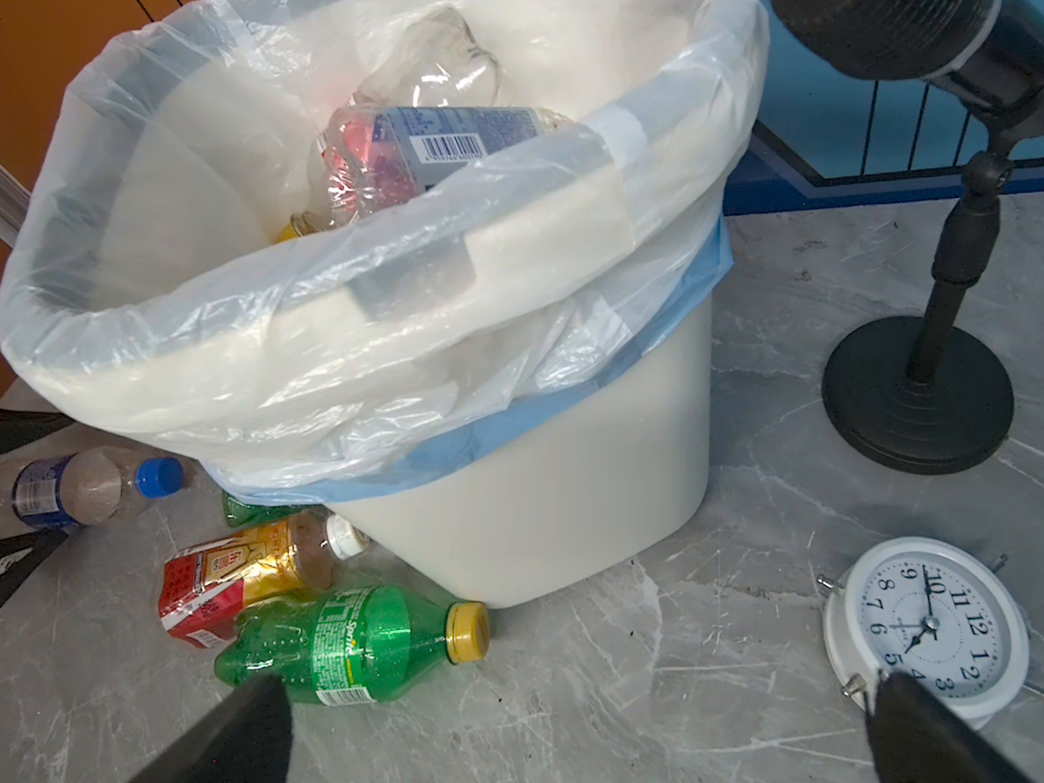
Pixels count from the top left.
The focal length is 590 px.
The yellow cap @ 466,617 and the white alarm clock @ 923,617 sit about 24.5 cm from each other.
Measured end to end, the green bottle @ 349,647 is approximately 16.5 cm.
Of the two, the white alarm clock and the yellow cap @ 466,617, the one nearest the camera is the white alarm clock.
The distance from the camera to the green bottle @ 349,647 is 33.6 cm.
